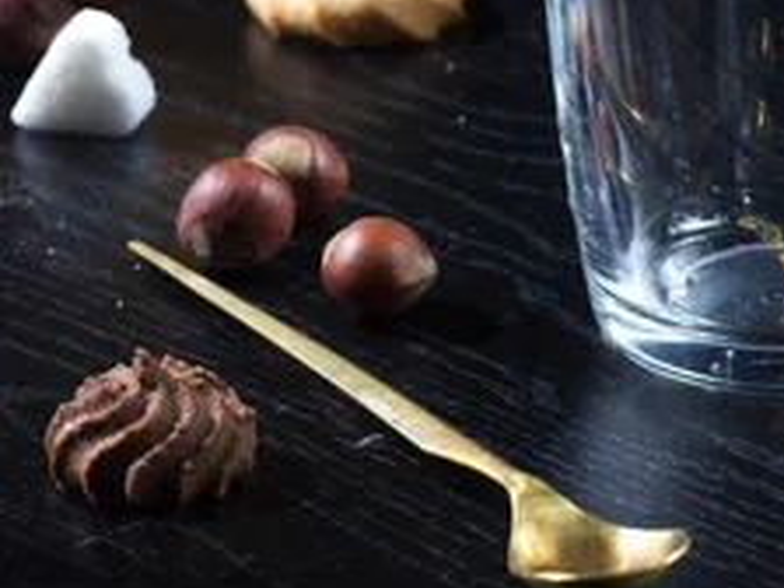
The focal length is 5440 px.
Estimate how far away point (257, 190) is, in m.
0.858
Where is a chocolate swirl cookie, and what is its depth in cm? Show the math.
Location: (152, 435)
Endpoints: (47, 442), (257, 428)
Size in pixels = √((257 − 47)² + (442 − 428)²) = 210 px
Actual size ≈ 3.0 cm
Depth = focal length × actual size ÷ size in pixels = 5440 × 3.0 ÷ 210 = 77.7 cm
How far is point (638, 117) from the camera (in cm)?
82.1
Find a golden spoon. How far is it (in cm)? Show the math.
Location: (533, 505)
Endpoints: (134, 239), (638, 582)
Size in pixels = √((638 − 134)² + (582 − 239)²) = 610 px
Actual size ≈ 8.5 cm
Depth = focal length × actual size ÷ size in pixels = 5440 × 8.5 ÷ 610 = 75.8 cm
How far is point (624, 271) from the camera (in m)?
0.827
